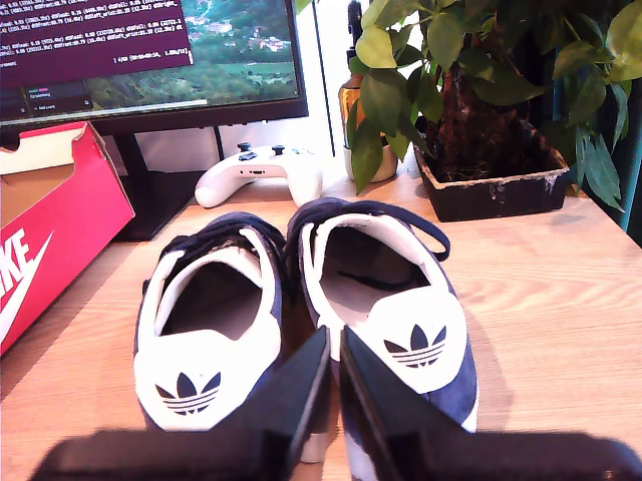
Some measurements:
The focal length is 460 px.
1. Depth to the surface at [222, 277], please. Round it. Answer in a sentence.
From the viewpoint of this photo, the surface at [222, 277] is 29cm away.
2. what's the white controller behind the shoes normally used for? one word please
gaming
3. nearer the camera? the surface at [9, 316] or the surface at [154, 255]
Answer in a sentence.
Weighing the surface at [9, 316] against the surface at [154, 255] for camera distance, the nearer is the surface at [9, 316].
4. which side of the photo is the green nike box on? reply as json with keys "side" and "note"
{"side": "left", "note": "the nike box is red, not green"}
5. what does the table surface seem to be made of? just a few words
light wood or wood laminate
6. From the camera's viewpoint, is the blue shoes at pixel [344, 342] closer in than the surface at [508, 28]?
yes
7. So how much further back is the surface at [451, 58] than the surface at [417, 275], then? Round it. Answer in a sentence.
Seen from the camera, the surface at [451, 58] lies further off than the surface at [417, 275] by about 8cm.
